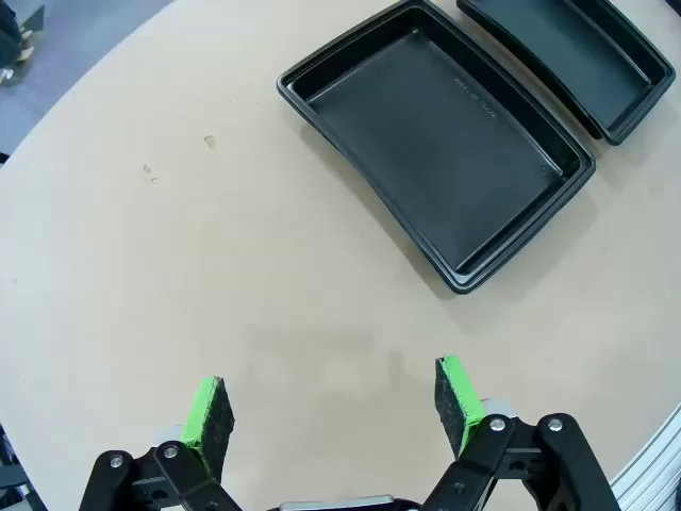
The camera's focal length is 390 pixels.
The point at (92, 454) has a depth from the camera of 24.8 cm.
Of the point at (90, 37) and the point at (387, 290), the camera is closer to the point at (387, 290).
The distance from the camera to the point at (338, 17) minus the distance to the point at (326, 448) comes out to 4.8 cm.
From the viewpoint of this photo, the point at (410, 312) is 24.3 cm away.
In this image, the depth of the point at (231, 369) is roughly 24.8 cm.
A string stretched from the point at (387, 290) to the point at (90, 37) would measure 209.0 cm.
